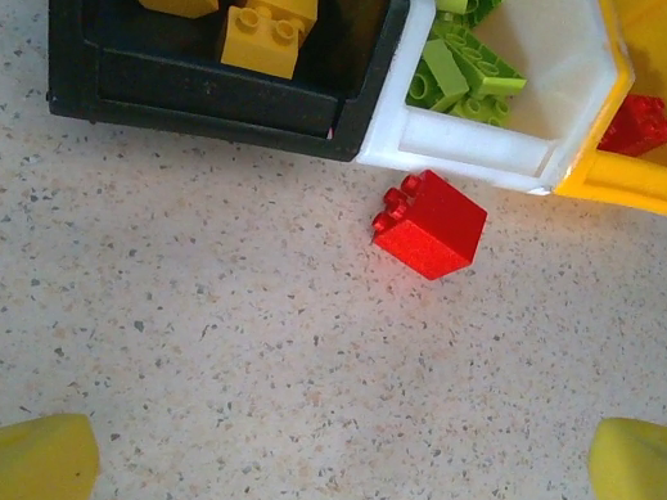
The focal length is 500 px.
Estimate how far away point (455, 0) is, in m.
0.28
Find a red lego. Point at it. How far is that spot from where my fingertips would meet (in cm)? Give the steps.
Where the fingertips would meet: at (340, 442), depth ≈ 9.3 cm
Red lego: at (429, 226), depth ≈ 22.4 cm
Forward = object depth − fingertip depth = 22.4 − 9.3 = 13.1 cm
Right of the fingertips ≈ 4.2 cm
Down from the fingertips ≈ -4.9 cm
Straight-line distance = √(forward² + right² + down²) = √(13.1² + 4.2² + (-4.9)²) = 14.6 cm
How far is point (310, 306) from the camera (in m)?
0.22
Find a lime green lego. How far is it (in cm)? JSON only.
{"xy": [438, 86], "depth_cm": 25.3}
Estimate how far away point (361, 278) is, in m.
0.24
